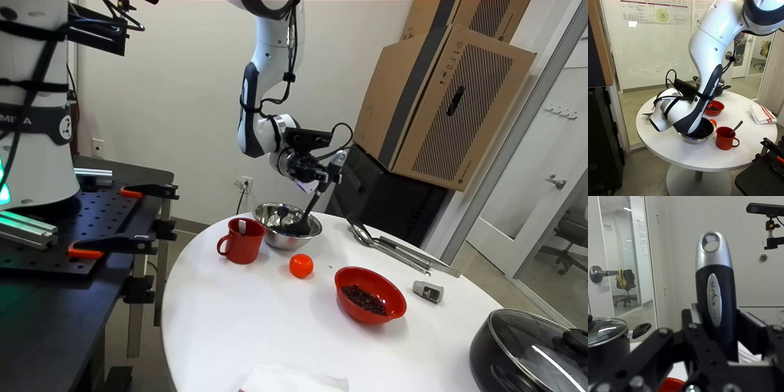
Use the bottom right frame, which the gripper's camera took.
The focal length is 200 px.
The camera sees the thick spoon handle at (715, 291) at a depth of 0.5 ft.
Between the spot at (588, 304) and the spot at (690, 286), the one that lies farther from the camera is the spot at (690, 286).
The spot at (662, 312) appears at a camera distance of 6.4 ft.
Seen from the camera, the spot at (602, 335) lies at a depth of 1.9 ft.
